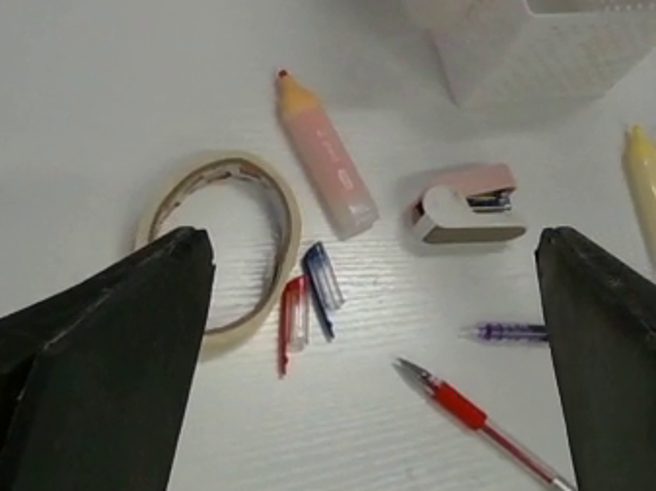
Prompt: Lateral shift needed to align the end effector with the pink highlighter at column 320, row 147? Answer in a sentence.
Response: The side offset from the fingertips to the pink highlighter at column 320, row 147 works out to 37 millimetres to the left.

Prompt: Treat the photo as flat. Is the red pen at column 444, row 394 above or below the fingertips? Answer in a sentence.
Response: The red pen at column 444, row 394 appears below the fingertips in the photo.

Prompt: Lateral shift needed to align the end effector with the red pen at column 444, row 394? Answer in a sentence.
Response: The side offset from the fingertips to the red pen at column 444, row 394 works out to 28 millimetres to the right.

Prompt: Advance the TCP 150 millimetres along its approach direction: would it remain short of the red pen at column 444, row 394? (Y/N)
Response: N

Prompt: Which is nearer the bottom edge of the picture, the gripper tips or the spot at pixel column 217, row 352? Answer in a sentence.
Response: The spot at pixel column 217, row 352 is closer to the bottom edge than the gripper tips.

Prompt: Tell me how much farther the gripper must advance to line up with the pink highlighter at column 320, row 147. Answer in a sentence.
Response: Ignoring sideways offset, the pink highlighter at column 320, row 147 is ahead of the fingertips along the approach axis by 185 millimetres.

